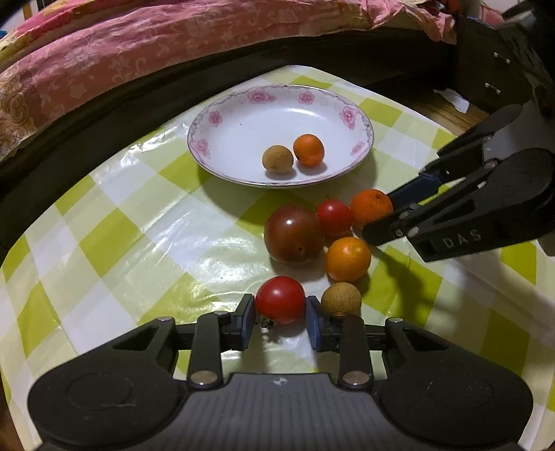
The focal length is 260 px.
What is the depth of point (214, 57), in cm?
29.1
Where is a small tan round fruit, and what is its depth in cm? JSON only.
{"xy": [342, 296], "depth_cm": 15.1}
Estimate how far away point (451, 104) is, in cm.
91.9
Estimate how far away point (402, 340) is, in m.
0.078
